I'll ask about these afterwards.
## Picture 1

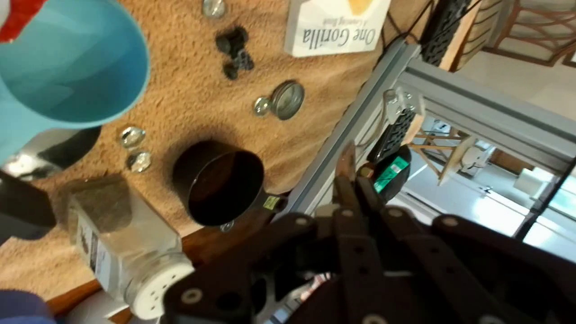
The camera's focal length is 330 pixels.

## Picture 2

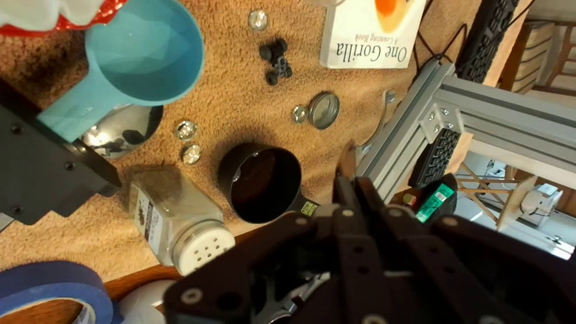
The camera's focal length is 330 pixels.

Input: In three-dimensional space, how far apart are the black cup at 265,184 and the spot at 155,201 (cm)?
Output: 15.6 cm
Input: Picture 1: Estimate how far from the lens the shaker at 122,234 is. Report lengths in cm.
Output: 20.3 cm
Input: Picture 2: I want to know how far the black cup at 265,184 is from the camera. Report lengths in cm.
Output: 37.3 cm
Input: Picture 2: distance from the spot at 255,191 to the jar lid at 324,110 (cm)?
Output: 12.2 cm
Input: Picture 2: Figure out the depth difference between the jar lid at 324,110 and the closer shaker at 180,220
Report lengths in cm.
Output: 16.7 cm
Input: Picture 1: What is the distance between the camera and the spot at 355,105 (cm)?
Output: 48.3 cm
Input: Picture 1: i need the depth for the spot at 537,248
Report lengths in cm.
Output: 10.5 cm
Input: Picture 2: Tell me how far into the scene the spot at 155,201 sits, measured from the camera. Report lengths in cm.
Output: 23.2 cm
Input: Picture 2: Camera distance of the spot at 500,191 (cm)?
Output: 255.3 cm
